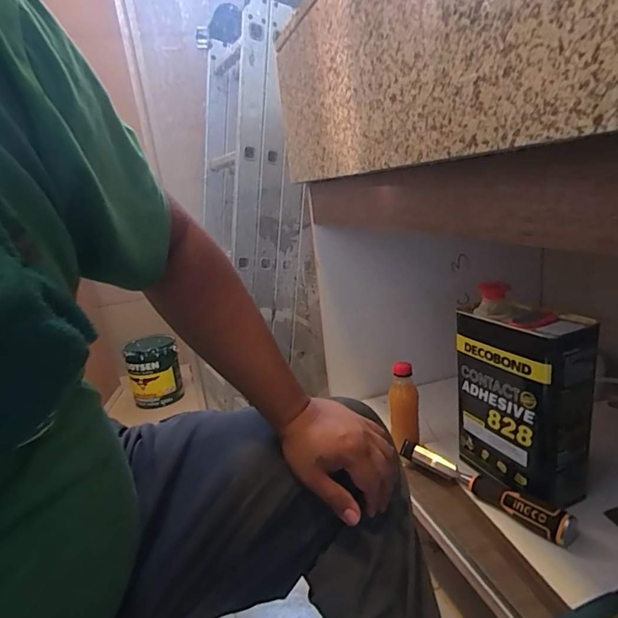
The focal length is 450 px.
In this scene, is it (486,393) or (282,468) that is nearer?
(282,468)

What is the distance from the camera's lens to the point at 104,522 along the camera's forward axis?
0.953 feet

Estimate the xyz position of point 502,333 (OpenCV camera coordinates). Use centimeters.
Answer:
(24.3, 3.1, 56.0)

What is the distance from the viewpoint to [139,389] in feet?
4.747

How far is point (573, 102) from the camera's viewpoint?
274 mm

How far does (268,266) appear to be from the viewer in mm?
977

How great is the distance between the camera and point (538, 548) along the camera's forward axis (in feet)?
1.691

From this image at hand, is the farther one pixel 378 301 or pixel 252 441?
pixel 378 301

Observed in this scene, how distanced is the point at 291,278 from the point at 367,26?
1.796ft

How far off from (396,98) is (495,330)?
0.303 meters

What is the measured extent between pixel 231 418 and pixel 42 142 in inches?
14.23

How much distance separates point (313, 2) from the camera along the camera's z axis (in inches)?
25.21

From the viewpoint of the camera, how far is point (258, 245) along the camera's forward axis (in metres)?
0.960

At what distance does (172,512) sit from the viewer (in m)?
0.412

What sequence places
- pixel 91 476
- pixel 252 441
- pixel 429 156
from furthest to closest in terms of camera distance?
pixel 252 441
pixel 429 156
pixel 91 476

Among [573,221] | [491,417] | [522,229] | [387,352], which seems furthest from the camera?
[387,352]

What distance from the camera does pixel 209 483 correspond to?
17.37 inches

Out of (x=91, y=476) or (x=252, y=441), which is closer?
(x=91, y=476)

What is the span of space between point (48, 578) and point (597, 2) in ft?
1.462

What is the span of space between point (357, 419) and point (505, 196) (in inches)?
10.49

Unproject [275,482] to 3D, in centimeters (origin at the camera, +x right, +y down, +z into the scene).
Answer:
(-3.4, 17.6, 44.9)

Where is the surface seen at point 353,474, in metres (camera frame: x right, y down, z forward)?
(0.045, 0.168, 0.448)

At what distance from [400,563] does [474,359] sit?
0.932ft
